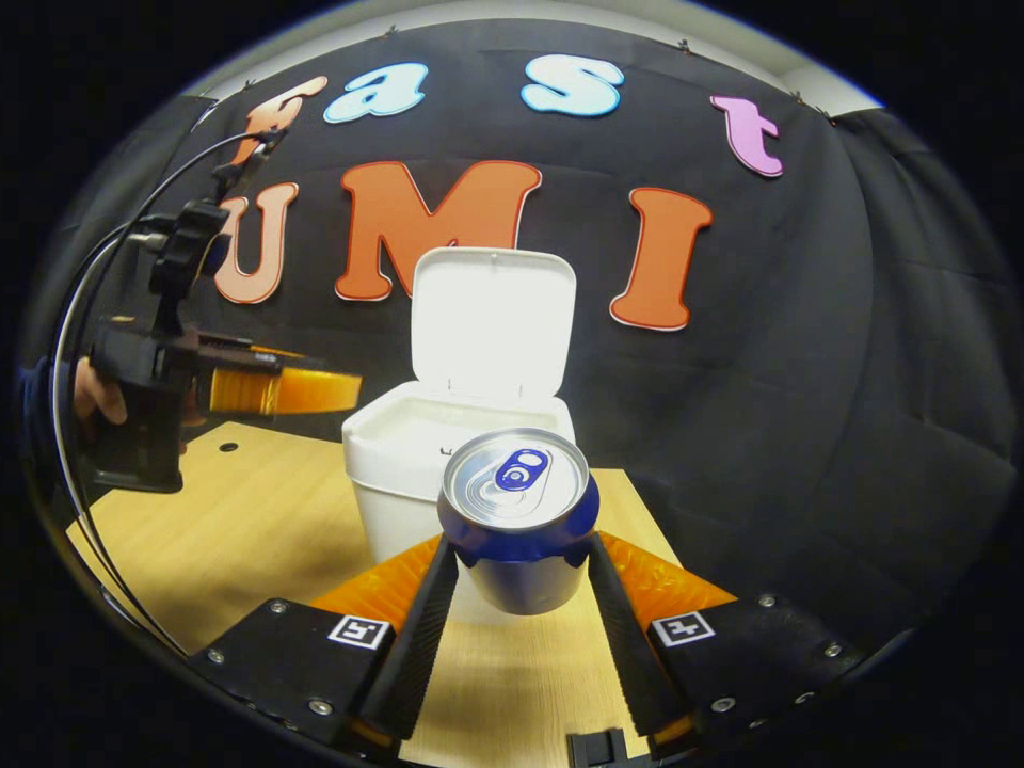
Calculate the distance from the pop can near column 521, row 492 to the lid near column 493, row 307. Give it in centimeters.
28.7 cm
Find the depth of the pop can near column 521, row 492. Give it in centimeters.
10.9 cm
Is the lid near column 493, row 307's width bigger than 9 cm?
Yes
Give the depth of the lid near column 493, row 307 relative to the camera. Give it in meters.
0.357 m
